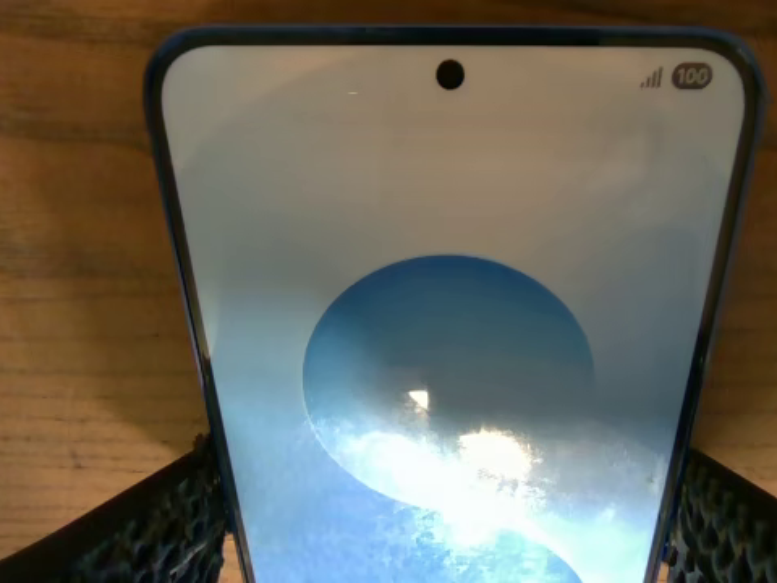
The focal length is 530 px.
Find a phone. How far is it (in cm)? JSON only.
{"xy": [452, 191], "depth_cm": 6.7}
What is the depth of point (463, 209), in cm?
6.7
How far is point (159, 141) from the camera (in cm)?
6.5
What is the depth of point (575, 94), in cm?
6.3
